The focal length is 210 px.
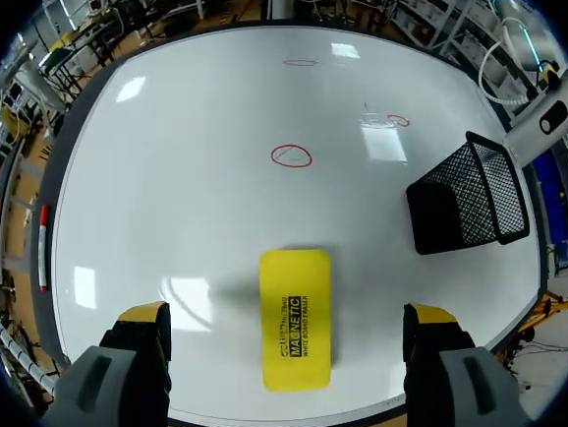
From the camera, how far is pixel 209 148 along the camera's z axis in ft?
0.630

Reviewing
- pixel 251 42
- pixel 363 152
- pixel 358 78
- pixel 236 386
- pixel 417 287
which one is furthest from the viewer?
pixel 251 42

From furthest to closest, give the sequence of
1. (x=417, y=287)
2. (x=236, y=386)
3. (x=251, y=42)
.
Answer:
1. (x=251, y=42)
2. (x=417, y=287)
3. (x=236, y=386)

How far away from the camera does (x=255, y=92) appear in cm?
21.5

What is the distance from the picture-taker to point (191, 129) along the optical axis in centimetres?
19.9

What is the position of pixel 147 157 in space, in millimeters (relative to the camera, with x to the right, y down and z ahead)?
(-152, -62, 189)

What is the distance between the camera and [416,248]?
0.547 ft

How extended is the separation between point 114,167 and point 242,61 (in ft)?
0.734

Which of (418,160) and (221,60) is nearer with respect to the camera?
(418,160)

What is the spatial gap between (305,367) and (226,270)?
0.098 meters

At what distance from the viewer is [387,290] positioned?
158mm

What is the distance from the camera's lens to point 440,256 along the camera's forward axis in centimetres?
16.6

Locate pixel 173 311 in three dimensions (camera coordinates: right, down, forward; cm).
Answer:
(-9.8, 8.5, 14.9)

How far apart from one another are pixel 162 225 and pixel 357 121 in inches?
9.01

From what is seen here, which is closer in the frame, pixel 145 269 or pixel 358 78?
pixel 145 269

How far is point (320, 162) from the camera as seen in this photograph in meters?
0.189

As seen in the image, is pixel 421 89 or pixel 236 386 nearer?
pixel 236 386

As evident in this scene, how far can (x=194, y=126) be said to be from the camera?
0.200m

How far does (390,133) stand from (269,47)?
22.5 cm

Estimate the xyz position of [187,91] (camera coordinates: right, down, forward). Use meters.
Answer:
(-0.128, -0.162, 0.218)

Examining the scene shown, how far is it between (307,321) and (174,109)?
0.870 ft

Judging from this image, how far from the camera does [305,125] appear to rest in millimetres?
202

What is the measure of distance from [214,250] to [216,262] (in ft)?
0.033
